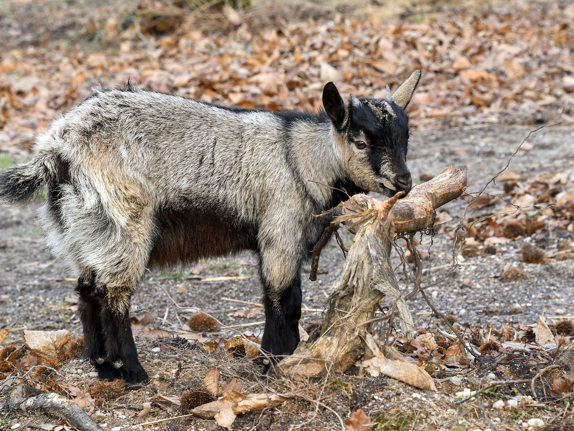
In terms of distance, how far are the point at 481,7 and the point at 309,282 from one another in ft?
59.8

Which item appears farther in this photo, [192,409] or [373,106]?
[373,106]

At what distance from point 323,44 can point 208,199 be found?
15.0m

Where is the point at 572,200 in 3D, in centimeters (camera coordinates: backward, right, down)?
(-1249, 278, -15)

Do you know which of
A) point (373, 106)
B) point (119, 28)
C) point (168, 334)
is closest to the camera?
point (373, 106)

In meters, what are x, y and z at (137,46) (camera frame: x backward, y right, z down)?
(-26.53, -3.08, -3.49)

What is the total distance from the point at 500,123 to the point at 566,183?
4.76 m

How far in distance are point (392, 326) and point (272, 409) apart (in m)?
0.76

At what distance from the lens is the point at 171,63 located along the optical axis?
75.8 ft

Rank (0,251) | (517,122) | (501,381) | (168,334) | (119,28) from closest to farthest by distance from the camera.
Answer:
(501,381)
(168,334)
(0,251)
(517,122)
(119,28)

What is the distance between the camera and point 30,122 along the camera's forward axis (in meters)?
19.9

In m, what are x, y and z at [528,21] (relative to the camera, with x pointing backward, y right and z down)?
(-25.19, 4.73, -3.79)

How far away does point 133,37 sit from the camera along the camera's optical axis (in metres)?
27.3

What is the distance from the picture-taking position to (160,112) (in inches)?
330

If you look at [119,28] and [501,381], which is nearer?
[501,381]

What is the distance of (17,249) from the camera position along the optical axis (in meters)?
13.7

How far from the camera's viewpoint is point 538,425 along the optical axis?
6.21m

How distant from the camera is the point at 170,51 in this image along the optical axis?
24856 millimetres

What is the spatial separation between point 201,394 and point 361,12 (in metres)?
22.4

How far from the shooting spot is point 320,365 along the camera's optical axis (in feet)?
22.2

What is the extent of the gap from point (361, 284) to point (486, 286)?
14.4ft

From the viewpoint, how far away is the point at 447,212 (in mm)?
13252
